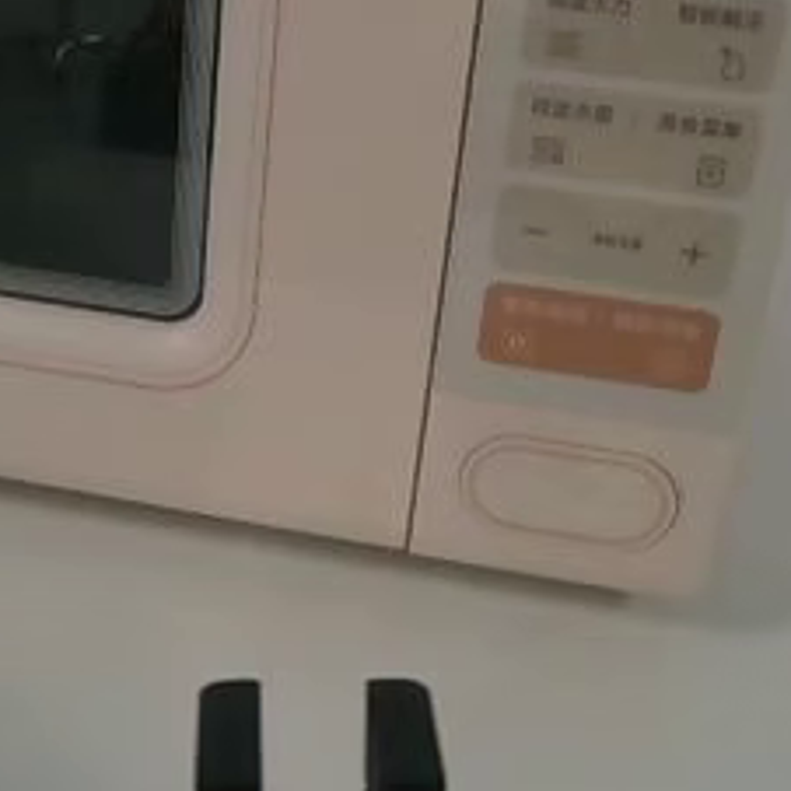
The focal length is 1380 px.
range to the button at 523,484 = 37.4 cm
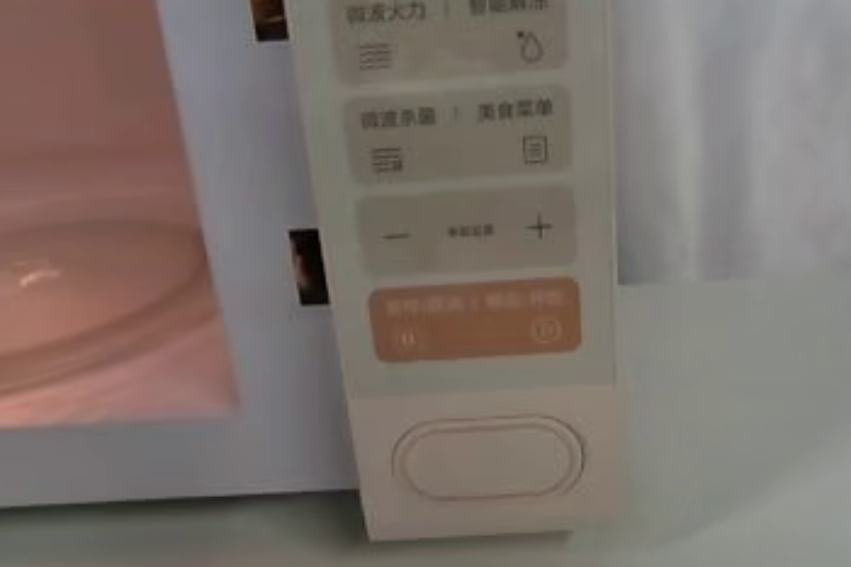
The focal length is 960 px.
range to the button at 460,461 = 29.2 cm
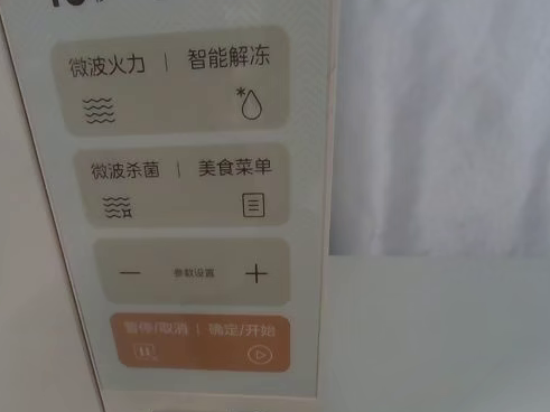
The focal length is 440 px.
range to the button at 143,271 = 13.5 cm
